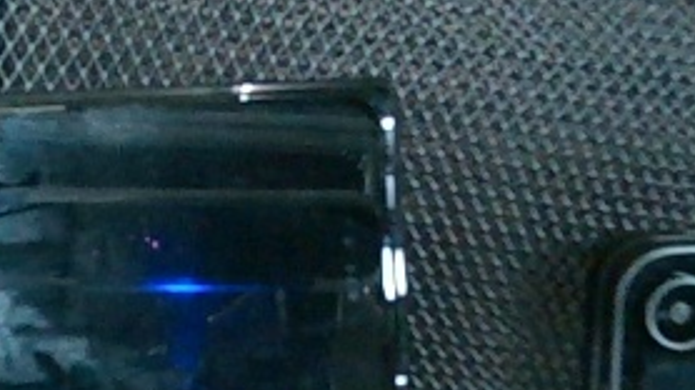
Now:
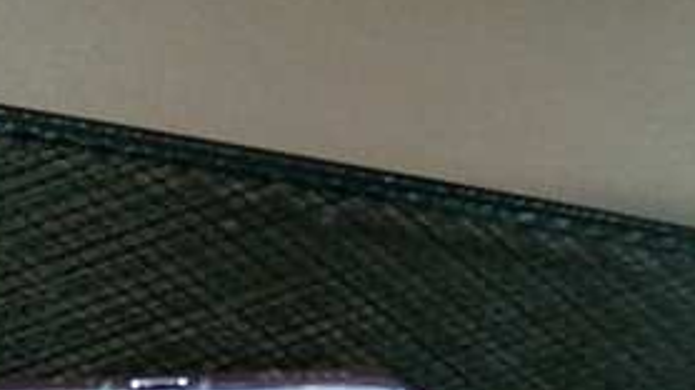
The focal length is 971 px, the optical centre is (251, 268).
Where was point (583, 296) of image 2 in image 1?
out of view
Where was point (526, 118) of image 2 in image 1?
out of view
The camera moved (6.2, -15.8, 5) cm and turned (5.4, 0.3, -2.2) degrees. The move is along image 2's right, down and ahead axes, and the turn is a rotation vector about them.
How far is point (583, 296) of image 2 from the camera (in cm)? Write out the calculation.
Match in image 1: out of view, so can't triangulate
Depth ~ 22.1 cm
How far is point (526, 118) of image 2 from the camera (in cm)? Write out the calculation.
Match in image 1: out of view, so can't triangulate
Depth ~ 22.3 cm
